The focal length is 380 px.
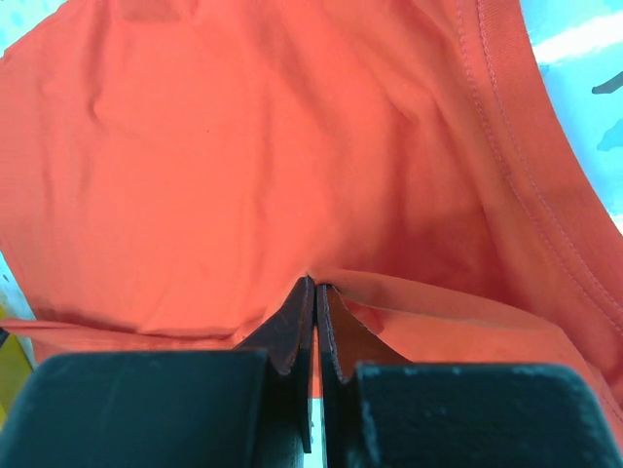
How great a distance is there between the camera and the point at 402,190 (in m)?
0.218

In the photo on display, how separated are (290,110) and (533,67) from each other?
5.15 inches

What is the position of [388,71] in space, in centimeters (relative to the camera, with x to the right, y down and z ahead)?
(3.5, -8.5, 19.2)

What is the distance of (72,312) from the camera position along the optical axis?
436 millimetres

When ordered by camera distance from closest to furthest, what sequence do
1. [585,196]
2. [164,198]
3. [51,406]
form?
1. [51,406]
2. [585,196]
3. [164,198]

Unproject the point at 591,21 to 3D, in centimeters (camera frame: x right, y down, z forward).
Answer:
(11.4, -9.1, 15.9)

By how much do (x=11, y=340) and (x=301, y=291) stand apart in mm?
589

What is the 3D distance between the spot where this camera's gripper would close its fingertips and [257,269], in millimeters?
141

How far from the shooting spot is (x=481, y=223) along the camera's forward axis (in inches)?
7.87

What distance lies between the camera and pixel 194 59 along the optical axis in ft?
0.832

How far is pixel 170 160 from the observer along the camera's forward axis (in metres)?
0.288

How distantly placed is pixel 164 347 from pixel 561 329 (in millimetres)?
325

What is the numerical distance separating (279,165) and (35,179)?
29.9cm

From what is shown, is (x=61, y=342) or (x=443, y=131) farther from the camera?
(x=61, y=342)

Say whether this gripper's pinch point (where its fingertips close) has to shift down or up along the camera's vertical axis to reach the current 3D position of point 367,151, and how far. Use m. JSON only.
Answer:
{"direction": "up", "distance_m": 0.069}

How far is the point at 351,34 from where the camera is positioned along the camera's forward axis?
0.195m

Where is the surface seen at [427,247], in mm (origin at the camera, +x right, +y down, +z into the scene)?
(62, 4, 221)

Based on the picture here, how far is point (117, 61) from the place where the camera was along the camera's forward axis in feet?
0.937

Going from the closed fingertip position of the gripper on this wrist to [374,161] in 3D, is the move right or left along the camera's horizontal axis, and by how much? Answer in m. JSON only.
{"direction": "right", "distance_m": 0.033}

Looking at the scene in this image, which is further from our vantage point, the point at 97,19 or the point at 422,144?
the point at 97,19

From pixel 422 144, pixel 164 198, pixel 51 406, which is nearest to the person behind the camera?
pixel 51 406

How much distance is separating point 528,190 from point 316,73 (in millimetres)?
130

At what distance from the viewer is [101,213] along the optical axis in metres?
0.348

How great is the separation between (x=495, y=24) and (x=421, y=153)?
68 millimetres

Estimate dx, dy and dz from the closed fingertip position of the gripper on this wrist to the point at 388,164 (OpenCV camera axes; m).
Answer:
(0.041, -0.061, 0.068)

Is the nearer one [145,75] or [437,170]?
[437,170]

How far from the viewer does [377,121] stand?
0.696ft
